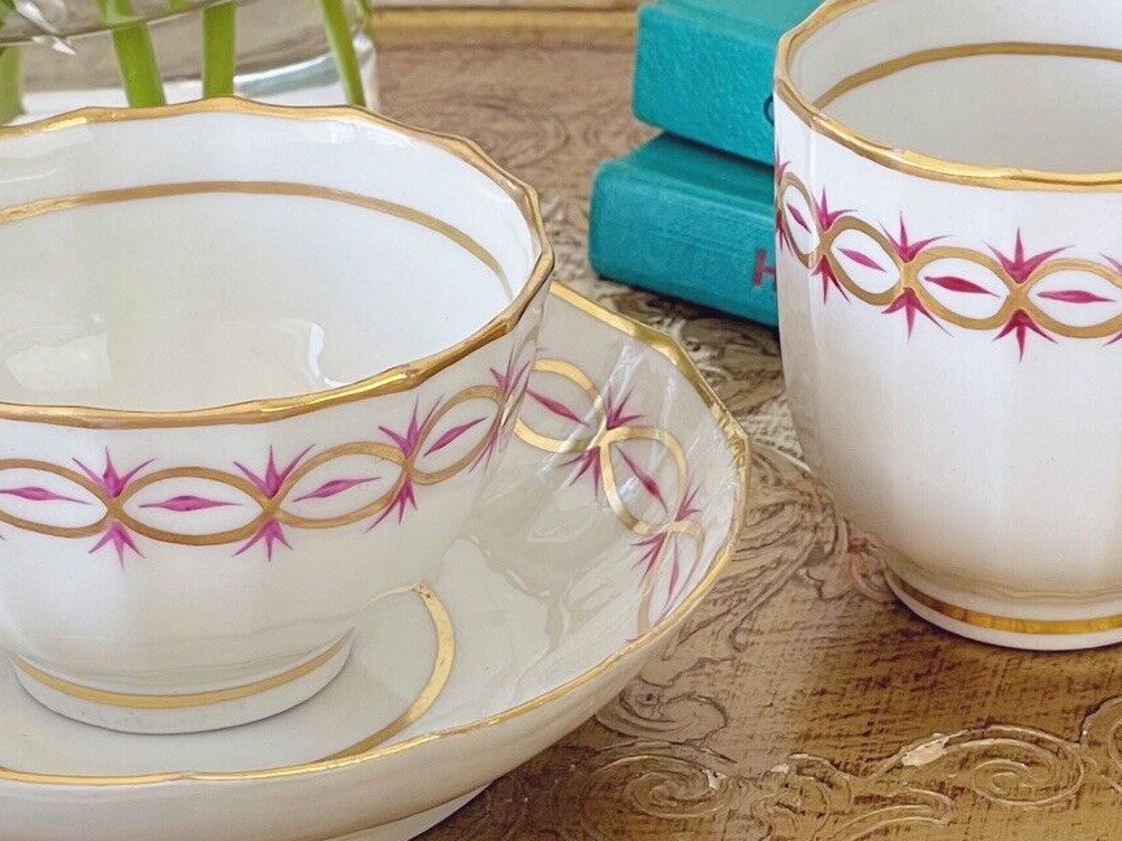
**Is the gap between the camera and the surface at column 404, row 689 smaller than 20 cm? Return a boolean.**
false

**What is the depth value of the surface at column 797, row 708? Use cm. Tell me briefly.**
49.7 cm from the camera.

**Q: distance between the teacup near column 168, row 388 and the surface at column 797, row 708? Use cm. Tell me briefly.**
It's about 8.5 cm.

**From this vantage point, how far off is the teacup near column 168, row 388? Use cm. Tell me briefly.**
The camera is 50.2 cm from the teacup near column 168, row 388.

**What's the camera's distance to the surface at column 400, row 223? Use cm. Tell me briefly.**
49.1 cm, roughly.

